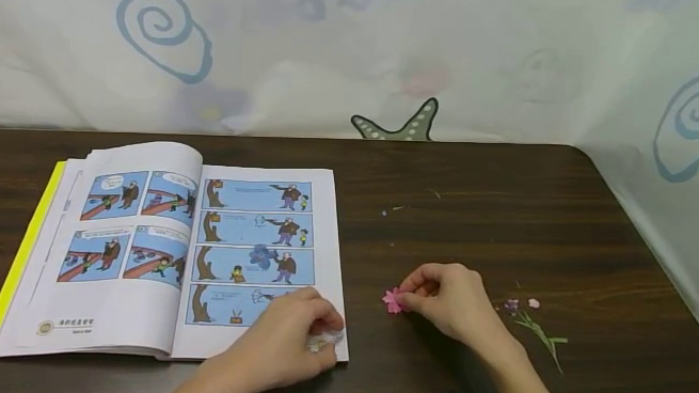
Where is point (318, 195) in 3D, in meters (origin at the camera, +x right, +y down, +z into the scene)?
(-0.036, -0.001, 0.590)

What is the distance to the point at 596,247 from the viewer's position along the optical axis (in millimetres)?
662

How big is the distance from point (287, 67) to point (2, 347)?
42.1cm

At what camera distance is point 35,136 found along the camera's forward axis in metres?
0.614

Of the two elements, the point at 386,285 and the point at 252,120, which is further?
the point at 252,120

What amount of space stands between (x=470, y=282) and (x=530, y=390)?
0.102m

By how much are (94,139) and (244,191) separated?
0.233 meters

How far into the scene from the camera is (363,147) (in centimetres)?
71.1

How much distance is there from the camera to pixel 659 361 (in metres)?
0.580

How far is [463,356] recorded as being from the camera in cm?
53.2

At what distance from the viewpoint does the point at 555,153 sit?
77.2cm

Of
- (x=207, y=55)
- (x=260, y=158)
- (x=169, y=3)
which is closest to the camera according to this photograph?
(x=169, y=3)

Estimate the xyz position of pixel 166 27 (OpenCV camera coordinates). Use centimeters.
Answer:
(-19.9, -20.5, 52.7)

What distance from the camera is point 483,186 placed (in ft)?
2.257

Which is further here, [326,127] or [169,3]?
[326,127]

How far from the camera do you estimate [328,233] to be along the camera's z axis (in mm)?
565

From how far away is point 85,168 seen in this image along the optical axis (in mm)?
546

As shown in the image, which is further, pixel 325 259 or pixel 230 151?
pixel 230 151

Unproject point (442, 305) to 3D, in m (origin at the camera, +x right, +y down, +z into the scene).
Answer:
(0.082, 0.107, 0.486)

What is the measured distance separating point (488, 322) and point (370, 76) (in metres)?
0.333

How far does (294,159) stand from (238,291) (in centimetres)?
22.0

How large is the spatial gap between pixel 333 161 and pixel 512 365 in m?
0.333

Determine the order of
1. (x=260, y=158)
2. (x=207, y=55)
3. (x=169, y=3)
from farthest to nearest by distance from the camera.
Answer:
(x=260, y=158)
(x=207, y=55)
(x=169, y=3)
